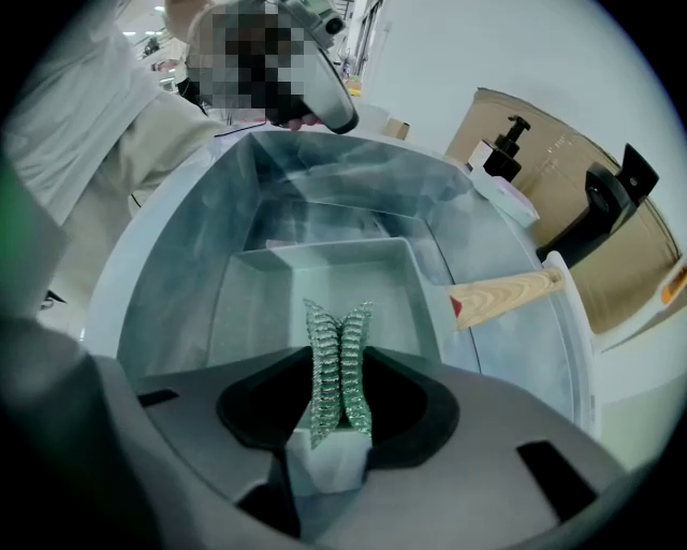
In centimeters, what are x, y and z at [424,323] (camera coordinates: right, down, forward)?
(7.2, 4.8, 13.0)

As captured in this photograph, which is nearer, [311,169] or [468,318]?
[468,318]

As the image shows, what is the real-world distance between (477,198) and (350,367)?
11.21 inches

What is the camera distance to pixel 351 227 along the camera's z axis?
0.272 metres

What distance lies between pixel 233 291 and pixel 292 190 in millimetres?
192

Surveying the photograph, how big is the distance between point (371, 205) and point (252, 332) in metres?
0.285

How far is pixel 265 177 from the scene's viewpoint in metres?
0.227

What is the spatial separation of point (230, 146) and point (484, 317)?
303 mm

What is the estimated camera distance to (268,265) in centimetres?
18.2

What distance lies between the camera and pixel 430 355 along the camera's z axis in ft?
0.387

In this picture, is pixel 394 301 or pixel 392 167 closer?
pixel 394 301

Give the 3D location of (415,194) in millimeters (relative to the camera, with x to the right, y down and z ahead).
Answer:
(141, -144, 281)

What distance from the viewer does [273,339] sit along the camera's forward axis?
0.149 m

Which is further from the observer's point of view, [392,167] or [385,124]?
[385,124]

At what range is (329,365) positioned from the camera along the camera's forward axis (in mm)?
94

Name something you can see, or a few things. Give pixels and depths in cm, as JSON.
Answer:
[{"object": "scrubber", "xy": [337, 365], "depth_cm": 9.5}]

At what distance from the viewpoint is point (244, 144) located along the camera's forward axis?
15.6 centimetres

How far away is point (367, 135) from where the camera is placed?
7.87 inches
